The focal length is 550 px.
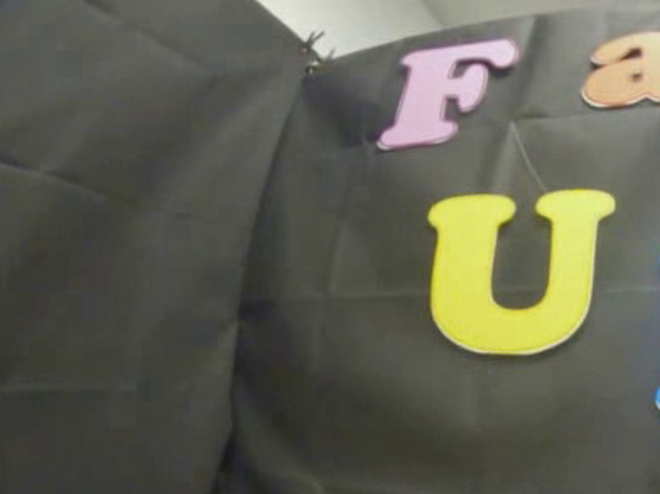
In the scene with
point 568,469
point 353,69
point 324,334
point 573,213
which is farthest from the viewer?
point 353,69

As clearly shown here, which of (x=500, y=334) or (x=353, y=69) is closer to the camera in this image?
(x=500, y=334)

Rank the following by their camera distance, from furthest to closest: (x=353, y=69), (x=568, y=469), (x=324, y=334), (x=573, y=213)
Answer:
(x=353, y=69), (x=324, y=334), (x=573, y=213), (x=568, y=469)

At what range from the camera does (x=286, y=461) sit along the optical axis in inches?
40.71

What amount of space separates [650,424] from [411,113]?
908 millimetres

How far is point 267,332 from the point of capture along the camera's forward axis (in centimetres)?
116.9

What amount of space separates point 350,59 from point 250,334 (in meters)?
0.821

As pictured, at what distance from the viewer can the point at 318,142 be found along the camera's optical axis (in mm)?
1323

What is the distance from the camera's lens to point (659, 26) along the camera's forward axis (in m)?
0.976

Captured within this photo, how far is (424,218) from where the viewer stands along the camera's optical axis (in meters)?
1.059

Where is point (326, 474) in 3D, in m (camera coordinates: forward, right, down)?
(0.969, -0.033, 0.475)

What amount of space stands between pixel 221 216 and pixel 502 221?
65.2 cm

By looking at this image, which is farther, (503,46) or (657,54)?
(503,46)

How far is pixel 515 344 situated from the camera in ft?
2.776

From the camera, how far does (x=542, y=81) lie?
1054 millimetres

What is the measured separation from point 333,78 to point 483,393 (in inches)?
40.01

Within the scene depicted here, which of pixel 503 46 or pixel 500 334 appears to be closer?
pixel 500 334

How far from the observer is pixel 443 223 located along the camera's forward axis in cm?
101.1

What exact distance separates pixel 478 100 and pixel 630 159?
0.394m

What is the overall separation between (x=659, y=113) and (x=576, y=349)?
54.9 cm

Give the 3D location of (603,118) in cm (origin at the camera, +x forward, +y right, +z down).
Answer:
(94.1, 48.4, -30.6)

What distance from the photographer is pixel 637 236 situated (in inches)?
31.49

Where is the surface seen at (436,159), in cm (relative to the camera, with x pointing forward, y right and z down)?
(110.9, 20.4, -20.4)
